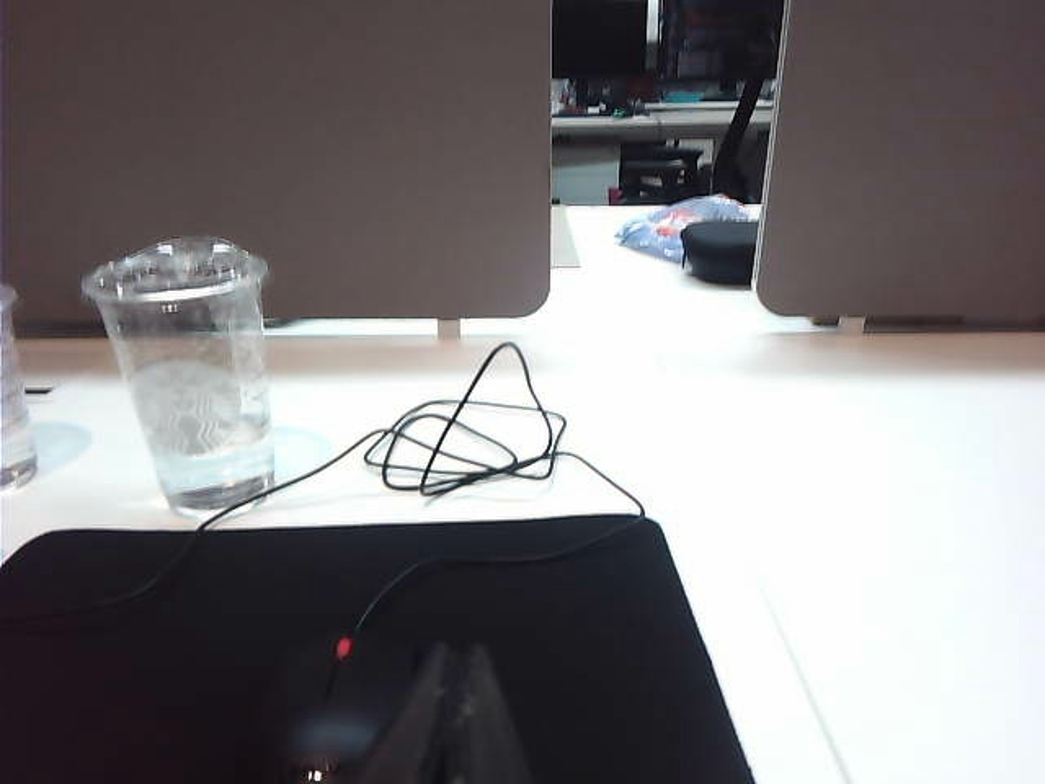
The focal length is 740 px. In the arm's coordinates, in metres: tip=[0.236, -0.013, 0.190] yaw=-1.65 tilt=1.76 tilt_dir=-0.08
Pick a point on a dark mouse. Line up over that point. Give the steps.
Dark mouse: at (319, 719)
Going straight down, the gripper lands: below the picture
Offset right in the picture ≈ -0.071 m
Offset up in the picture ≈ 0.133 m
Picture right, in the arm's axes = (cos(yaw), sin(yaw)) = (cos(-1.65), sin(-1.65)) = (-0.079, -0.997)
Picture up, in the arm's axes = (-sin(yaw), cos(yaw)) = (0.997, -0.079)
Move = offset right × picture right + offset up × picture up = -0.071 × (-0.079, -0.997) + 0.133 × (0.997, -0.079) = (0.138, 0.060) m
New position = tip + move = (0.236, -0.013) + (0.138, 0.060) = (0.374, 0.047) m
Length of the move = √(0.138² + 0.060²) = 0.150 m
Already lined up (within 0.02 m)? 0.150 ≥ 0.02, so no
